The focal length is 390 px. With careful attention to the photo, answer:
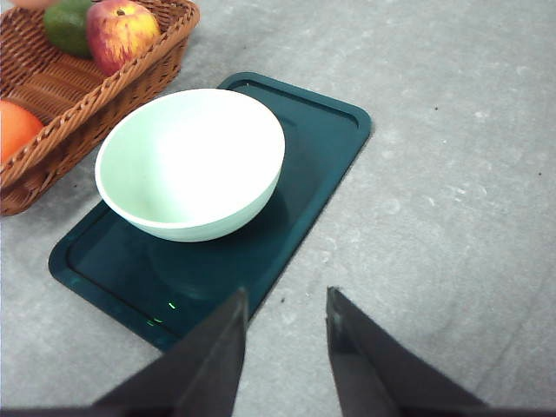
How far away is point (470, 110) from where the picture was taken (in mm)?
374

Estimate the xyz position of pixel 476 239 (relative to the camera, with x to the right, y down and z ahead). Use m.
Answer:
(0.144, 0.024, 0.297)

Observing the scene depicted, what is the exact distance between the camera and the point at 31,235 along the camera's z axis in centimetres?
32.1

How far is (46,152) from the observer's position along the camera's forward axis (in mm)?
297

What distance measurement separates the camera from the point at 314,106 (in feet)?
1.260

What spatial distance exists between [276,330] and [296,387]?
3.7 cm

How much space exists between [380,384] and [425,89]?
0.377 meters

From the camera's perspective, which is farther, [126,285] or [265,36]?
[265,36]

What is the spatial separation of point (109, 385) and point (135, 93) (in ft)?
0.850

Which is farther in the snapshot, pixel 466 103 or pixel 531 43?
pixel 531 43

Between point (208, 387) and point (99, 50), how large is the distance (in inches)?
15.33

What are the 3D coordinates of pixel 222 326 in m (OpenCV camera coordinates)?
(-0.015, 0.029, 0.097)

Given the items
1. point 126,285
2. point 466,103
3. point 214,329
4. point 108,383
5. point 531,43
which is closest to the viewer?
point 214,329

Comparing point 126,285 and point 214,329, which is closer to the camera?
point 214,329

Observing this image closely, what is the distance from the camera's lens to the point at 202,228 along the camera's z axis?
255mm

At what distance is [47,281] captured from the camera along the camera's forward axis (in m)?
0.297

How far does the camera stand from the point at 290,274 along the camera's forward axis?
0.290 metres

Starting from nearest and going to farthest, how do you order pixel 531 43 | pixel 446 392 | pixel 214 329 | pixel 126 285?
pixel 446 392 < pixel 214 329 < pixel 126 285 < pixel 531 43

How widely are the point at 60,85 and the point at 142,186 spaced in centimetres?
20.8

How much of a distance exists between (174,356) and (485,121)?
36.8 centimetres

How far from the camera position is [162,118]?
316 mm

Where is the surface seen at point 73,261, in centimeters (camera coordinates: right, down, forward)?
(-16.2, 4.2, 30.1)

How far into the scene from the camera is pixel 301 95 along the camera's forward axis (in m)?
0.390
